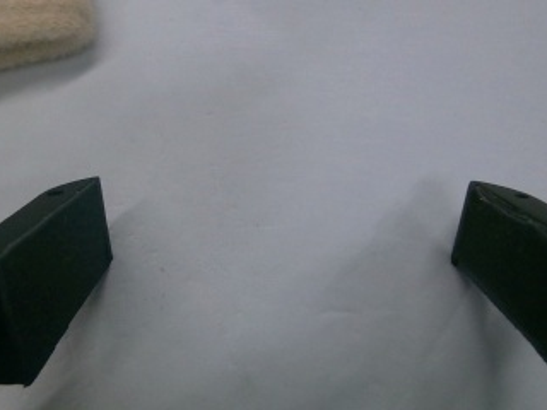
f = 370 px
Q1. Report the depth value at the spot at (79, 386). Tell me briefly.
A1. 0.083 m.

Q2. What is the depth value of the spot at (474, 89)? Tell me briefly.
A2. About 0.128 m.

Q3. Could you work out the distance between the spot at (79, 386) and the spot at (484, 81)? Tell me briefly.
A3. The distance is about 0.152 m.

